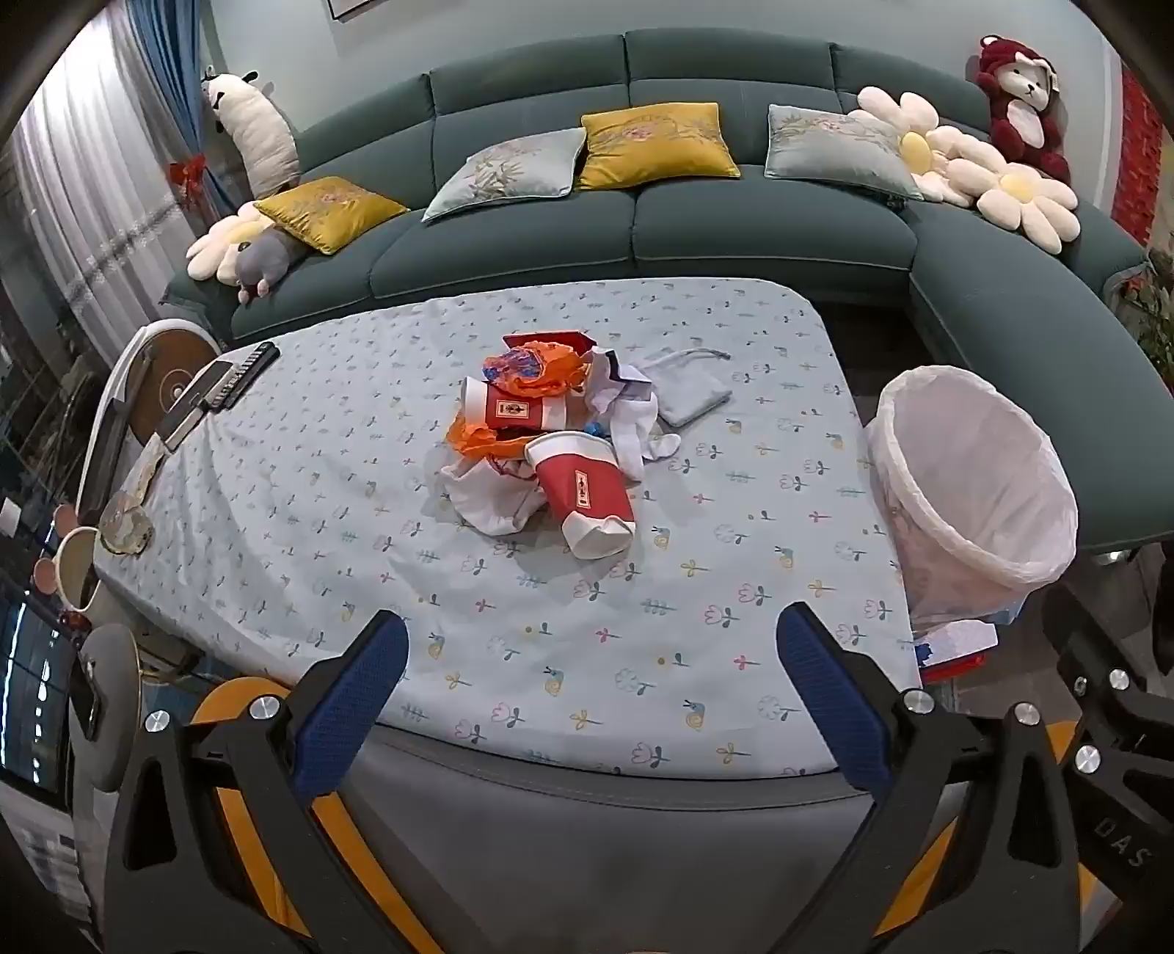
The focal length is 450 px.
Q1. Measure the red paper cup at column 580, row 478 for me, longest side. (Unit: centimetres) Round it.
A1. Roughly 10 cm

Q2. Let me know the depth of the red paper cup at column 580, row 478. (Unit: centimetres) Round it.
A2. Roughly 34 cm

